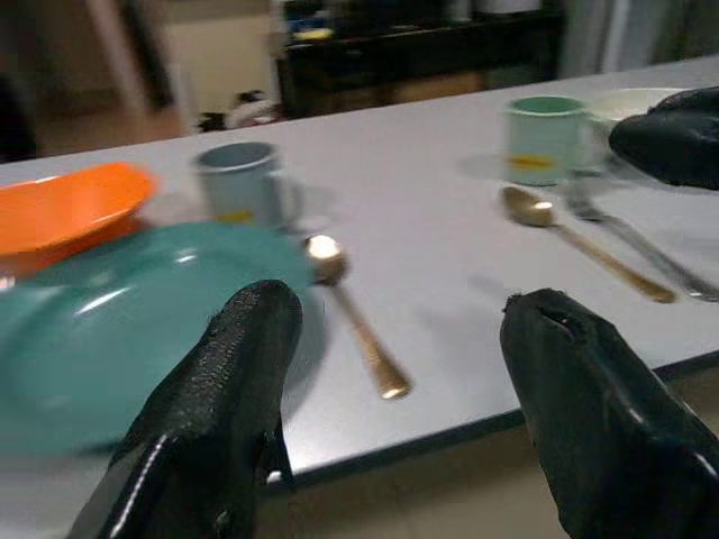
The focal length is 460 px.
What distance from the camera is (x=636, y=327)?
0.30 meters

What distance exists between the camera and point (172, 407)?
0.06 metres

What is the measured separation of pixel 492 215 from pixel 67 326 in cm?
37.0

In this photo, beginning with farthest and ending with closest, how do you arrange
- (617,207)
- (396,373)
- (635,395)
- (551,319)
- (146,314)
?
(617,207)
(146,314)
(396,373)
(551,319)
(635,395)

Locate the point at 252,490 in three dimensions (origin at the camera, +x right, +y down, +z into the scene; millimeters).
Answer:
(-17, 34, 71)

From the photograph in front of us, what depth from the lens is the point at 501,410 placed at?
0.826 feet

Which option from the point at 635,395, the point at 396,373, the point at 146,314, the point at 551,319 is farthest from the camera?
the point at 146,314

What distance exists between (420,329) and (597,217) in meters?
0.23

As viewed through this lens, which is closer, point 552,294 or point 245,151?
point 552,294

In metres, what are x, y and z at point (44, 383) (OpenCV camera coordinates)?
(-0.197, 0.067, 0.281)

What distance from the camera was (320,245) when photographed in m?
0.38

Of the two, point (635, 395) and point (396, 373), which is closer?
point (635, 395)

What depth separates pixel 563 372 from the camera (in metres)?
0.07

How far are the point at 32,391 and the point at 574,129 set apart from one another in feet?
1.67

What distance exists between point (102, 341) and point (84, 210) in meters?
0.20

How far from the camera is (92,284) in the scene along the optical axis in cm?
35.2

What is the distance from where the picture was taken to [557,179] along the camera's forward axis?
1.610ft

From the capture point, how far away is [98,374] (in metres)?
0.29

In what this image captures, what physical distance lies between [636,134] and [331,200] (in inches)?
13.53

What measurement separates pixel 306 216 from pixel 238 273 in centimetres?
13.4

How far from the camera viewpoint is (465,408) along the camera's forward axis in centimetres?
25.6

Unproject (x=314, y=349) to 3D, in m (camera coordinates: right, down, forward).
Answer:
(-0.032, 0.051, 0.305)

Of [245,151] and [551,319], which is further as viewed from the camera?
[245,151]
